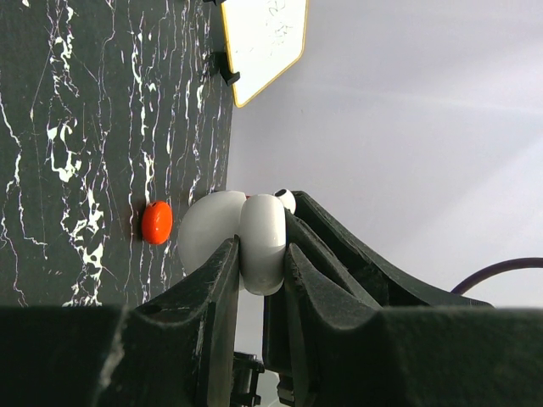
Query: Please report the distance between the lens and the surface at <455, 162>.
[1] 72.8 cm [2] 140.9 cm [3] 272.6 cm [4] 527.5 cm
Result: 1
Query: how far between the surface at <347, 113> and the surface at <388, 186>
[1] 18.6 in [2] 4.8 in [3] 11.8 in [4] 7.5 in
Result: 4
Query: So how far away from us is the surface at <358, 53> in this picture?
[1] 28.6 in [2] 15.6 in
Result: 1
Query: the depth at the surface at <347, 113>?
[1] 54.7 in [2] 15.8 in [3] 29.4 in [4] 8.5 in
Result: 3
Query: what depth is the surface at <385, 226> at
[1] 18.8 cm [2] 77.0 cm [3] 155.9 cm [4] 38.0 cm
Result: 2
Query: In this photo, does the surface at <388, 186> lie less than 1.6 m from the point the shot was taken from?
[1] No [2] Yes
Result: 2
